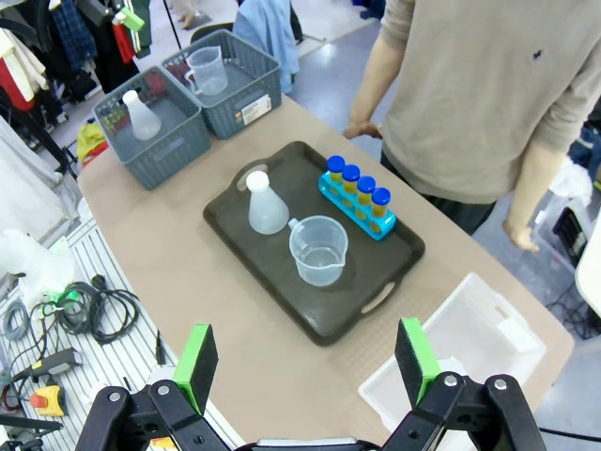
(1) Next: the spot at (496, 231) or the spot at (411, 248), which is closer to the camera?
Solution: spot at (411, 248)
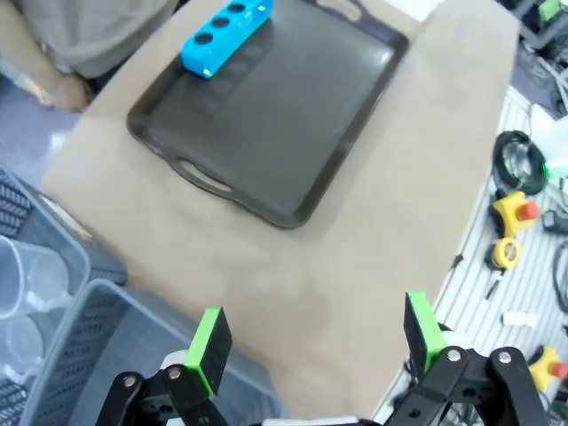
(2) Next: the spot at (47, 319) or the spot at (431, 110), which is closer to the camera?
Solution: spot at (47, 319)
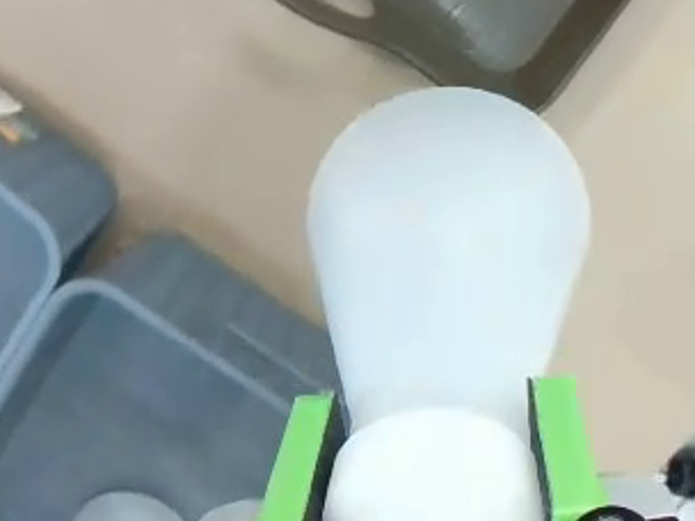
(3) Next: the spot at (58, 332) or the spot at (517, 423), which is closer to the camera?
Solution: spot at (517, 423)
